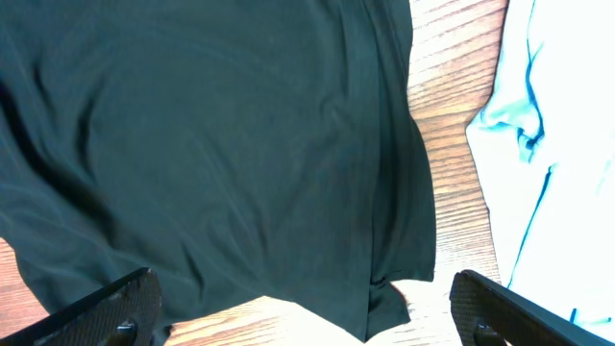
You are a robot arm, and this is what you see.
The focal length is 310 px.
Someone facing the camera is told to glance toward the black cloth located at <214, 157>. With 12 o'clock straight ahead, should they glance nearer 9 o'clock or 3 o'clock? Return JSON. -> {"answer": "3 o'clock"}
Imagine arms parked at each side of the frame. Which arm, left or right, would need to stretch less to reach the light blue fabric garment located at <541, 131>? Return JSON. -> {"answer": "right"}
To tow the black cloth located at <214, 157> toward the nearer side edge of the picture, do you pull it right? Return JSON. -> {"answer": "no"}
